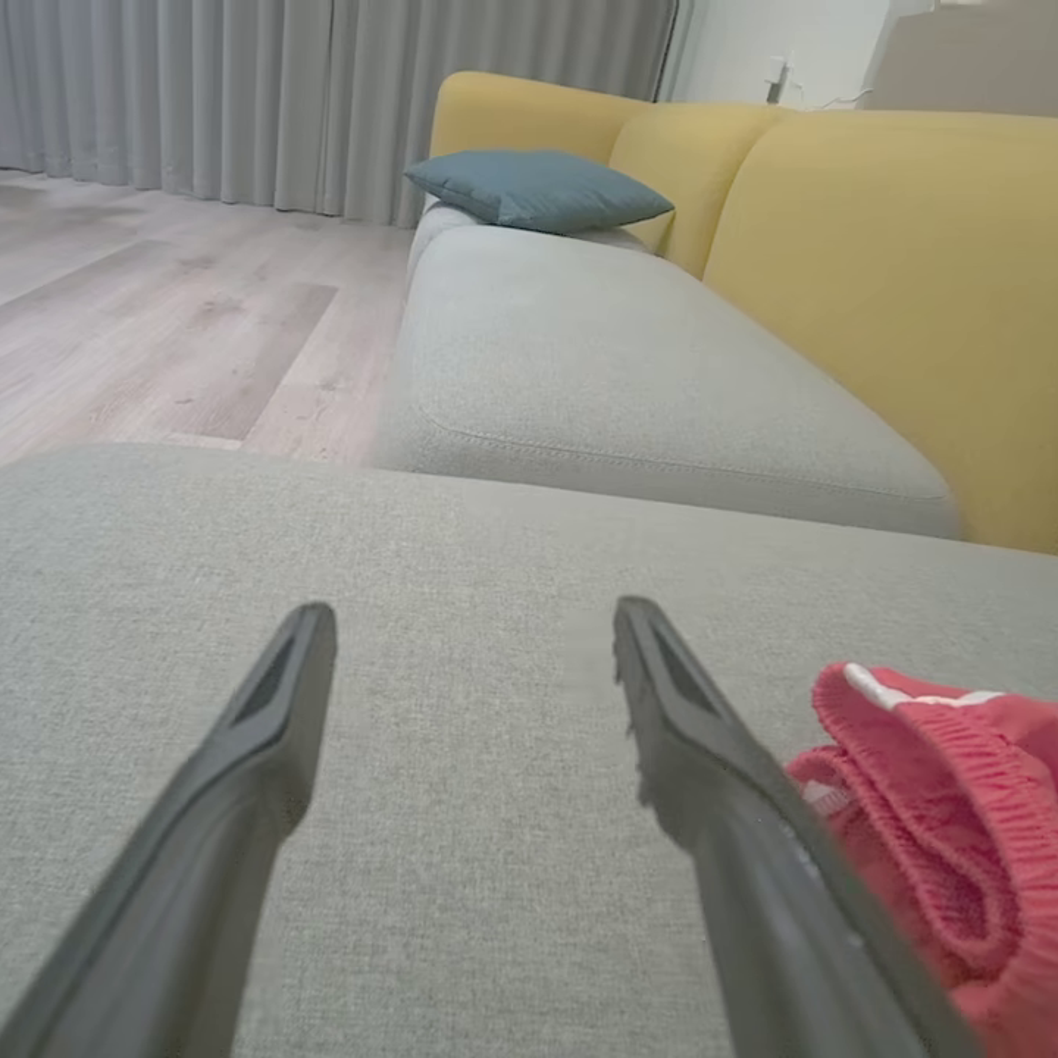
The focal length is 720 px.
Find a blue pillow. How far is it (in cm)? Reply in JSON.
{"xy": [551, 193], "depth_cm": 155.9}
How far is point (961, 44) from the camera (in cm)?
127.0
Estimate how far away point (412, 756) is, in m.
0.248
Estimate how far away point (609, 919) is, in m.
0.209
